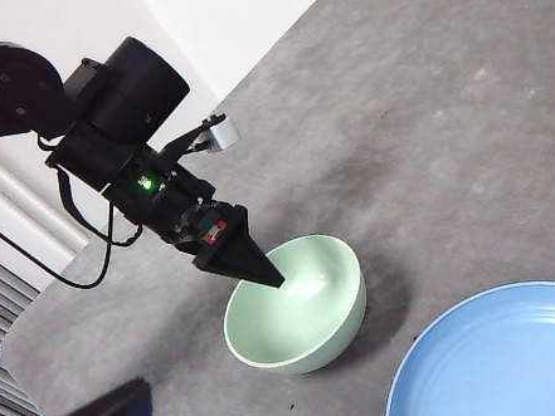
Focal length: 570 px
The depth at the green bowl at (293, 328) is 20.9 in.
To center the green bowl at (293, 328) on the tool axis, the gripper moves 2.4 in left and 7.1 in down.
